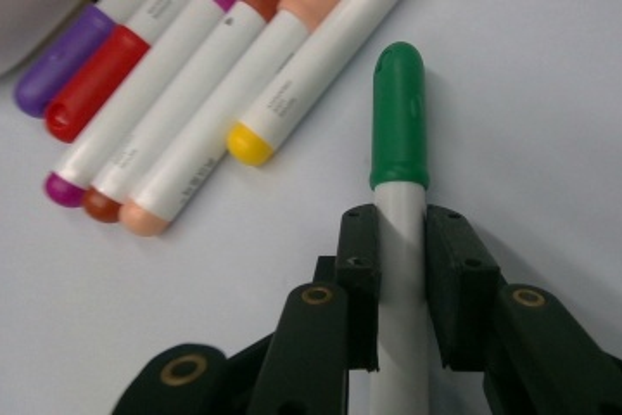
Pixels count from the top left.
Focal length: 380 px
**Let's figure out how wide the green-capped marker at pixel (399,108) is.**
It measures about 13mm.

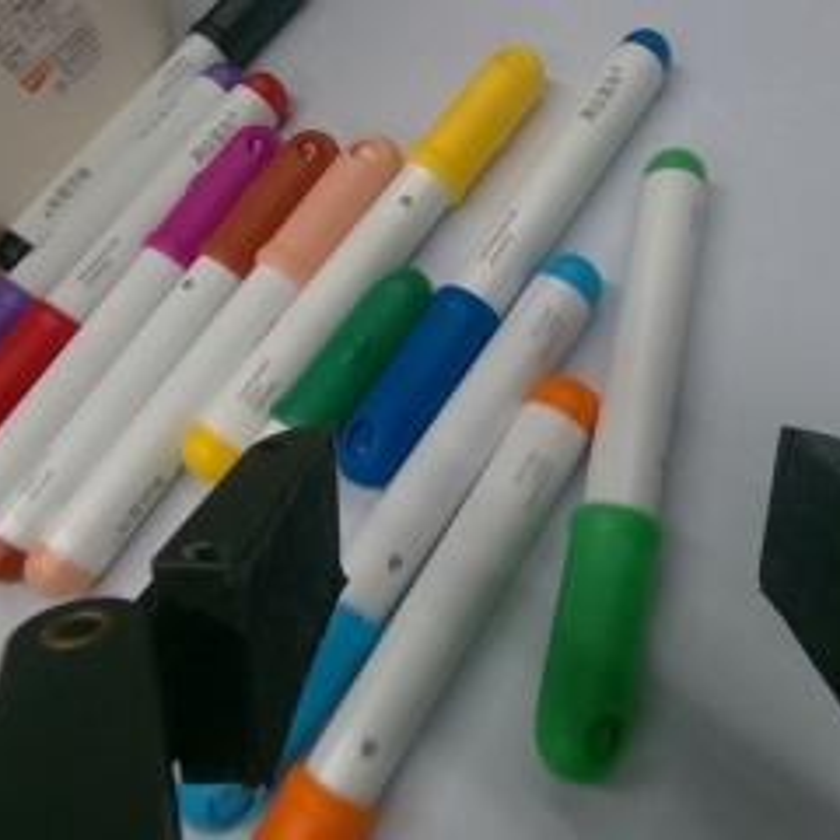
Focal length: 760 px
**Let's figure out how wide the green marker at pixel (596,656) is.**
It measures about 15mm.

